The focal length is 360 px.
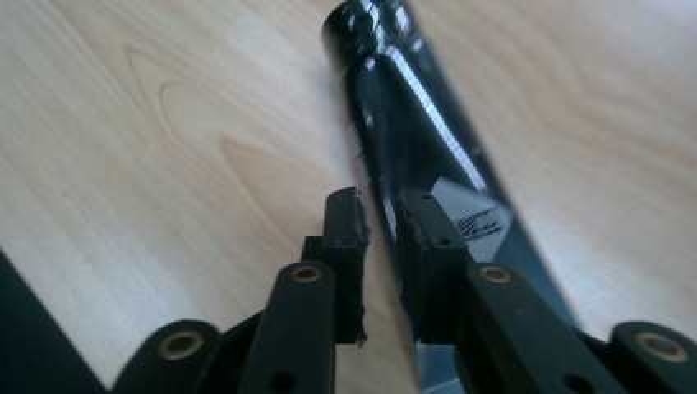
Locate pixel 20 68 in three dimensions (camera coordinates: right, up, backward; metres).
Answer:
(-0.160, 0.063, -0.174)

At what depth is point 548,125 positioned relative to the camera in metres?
0.15

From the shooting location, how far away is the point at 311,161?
153 millimetres

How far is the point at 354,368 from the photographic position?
135 mm

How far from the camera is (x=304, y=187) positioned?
0.495 feet

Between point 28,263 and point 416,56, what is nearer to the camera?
point 416,56

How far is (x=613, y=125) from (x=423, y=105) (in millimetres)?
88

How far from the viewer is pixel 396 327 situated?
0.448ft

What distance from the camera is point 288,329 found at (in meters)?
0.06

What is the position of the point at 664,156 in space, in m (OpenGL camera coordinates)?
(0.128, 0.016, -0.144)

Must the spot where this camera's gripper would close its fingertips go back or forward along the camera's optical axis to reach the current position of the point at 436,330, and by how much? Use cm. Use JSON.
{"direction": "back", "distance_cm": 3.5}

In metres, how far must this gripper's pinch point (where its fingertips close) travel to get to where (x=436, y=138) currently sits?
0.04

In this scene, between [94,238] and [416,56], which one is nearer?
[416,56]

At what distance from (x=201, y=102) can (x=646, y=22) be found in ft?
0.66

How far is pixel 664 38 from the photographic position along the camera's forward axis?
15.4 cm

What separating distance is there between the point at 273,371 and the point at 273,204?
0.348ft

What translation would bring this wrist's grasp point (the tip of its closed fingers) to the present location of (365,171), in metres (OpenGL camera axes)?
(-0.003, 0.015, -0.002)

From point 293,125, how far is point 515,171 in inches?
3.77

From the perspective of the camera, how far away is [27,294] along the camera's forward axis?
0.489 ft

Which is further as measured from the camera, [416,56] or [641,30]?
[641,30]

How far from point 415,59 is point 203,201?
0.337 ft

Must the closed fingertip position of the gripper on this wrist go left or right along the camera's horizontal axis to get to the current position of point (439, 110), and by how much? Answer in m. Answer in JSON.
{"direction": "right", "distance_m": 0.023}

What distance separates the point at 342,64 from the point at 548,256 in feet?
0.35

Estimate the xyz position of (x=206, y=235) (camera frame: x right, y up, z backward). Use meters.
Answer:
(-0.059, -0.016, -0.149)

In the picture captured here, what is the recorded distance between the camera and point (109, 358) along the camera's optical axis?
0.14 meters
